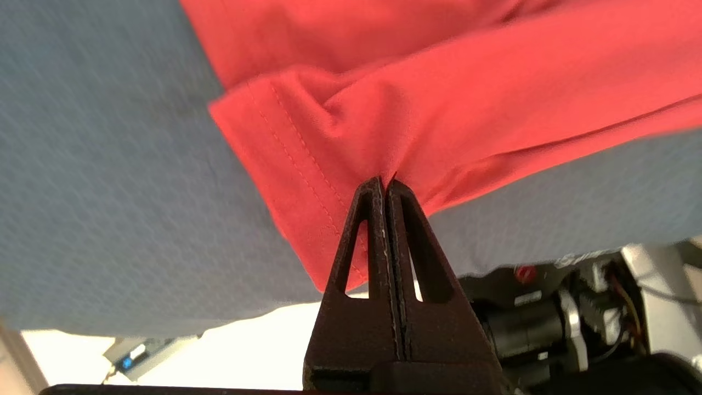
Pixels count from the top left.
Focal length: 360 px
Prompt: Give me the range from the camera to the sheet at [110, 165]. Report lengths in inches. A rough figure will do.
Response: Estimated at 6 in.

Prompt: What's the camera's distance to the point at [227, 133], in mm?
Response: 133 mm from the camera.

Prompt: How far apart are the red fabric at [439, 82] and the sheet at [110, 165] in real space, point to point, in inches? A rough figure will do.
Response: Straight line: 5 in.

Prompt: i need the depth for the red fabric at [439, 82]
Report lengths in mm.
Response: It's 126 mm away.

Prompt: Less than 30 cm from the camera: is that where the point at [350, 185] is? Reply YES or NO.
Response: YES

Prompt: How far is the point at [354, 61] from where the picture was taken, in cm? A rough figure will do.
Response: About 13 cm.

